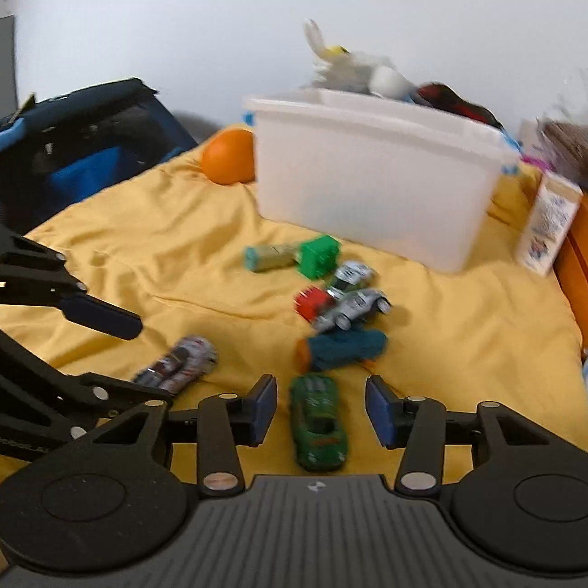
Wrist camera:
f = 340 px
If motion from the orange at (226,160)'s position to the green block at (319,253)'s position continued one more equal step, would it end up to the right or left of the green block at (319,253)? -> Right.
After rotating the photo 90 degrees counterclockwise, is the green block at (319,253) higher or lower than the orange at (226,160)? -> Higher.
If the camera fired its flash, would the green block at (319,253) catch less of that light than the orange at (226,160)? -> No.
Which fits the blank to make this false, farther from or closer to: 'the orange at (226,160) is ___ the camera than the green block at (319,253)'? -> Closer to.
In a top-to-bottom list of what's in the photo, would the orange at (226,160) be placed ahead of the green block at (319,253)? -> Yes.
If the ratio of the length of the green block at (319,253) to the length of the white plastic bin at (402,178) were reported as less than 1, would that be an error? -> No.
